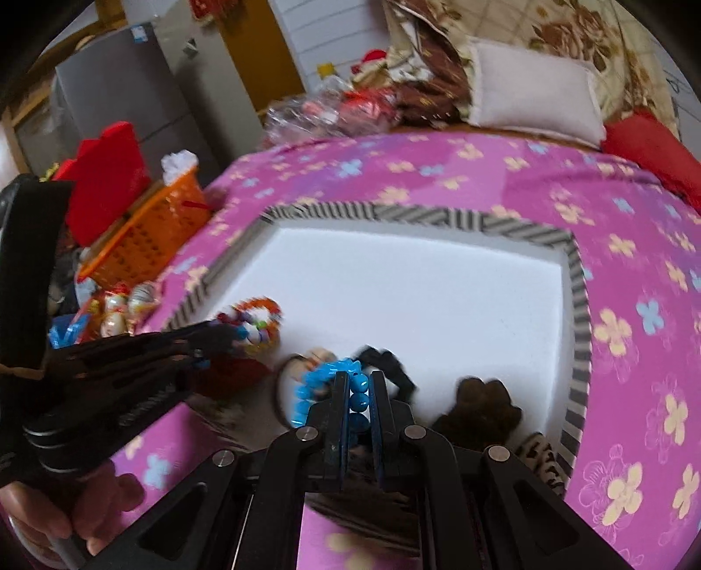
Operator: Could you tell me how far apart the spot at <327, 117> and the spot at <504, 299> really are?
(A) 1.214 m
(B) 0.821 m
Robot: (B) 0.821 m
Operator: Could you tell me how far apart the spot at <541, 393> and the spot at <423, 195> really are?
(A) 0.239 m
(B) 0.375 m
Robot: (A) 0.239 m
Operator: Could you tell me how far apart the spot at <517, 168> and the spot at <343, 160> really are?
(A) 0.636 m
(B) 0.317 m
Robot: (B) 0.317 m
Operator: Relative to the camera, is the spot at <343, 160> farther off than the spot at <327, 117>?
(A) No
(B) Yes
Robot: (A) No
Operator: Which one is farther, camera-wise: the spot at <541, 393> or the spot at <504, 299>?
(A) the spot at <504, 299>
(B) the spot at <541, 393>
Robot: (A) the spot at <504, 299>
